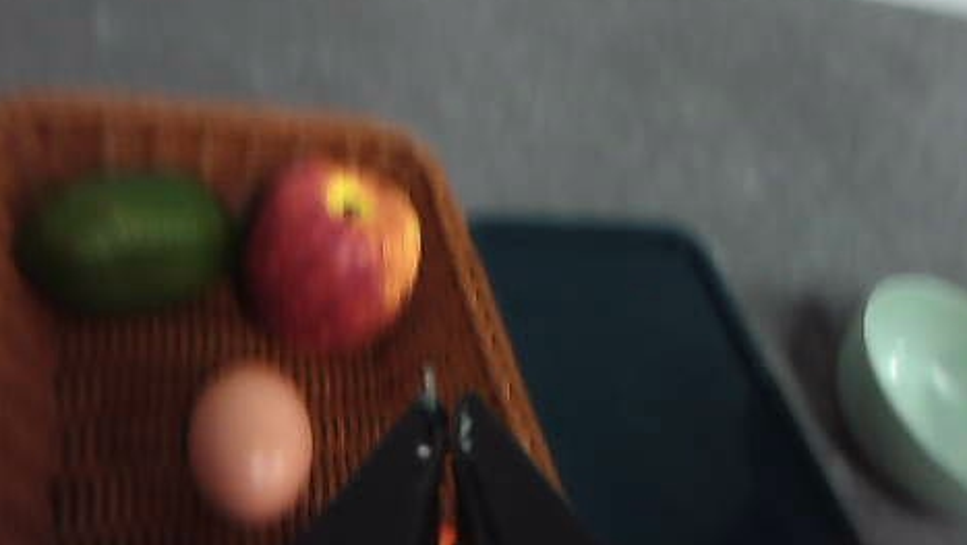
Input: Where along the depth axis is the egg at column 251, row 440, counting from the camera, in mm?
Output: 320 millimetres
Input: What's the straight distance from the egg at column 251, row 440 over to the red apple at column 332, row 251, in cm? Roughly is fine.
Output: 8 centimetres
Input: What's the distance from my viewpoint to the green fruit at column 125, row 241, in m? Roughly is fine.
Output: 0.34 metres
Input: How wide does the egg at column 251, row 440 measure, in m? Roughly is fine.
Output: 0.04 metres
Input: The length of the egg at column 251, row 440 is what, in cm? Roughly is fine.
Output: 6 centimetres
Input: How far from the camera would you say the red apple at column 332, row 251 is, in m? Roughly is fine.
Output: 0.36 metres
